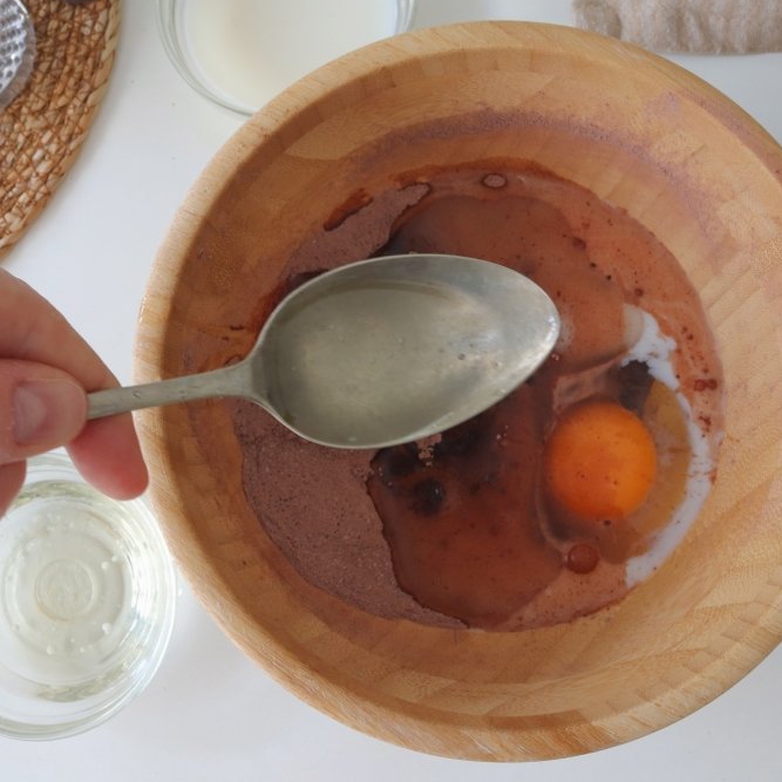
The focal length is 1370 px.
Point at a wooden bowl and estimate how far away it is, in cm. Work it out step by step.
Position in the image: (743, 304)
Opposite edges: (417, 34), (643, 732)
Size in pixels = √((643 - 417)² + (732 - 34)²) = 734 px
Real size ≈ 20.6 cm
Depth = focal length × real size / size in pixels = 1370 × 20.6 / 734 = 38.4 cm
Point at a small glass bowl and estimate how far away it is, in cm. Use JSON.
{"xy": [49, 611], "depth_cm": 45.2}
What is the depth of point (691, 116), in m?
0.385
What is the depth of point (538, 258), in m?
0.438
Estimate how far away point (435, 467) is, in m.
0.431
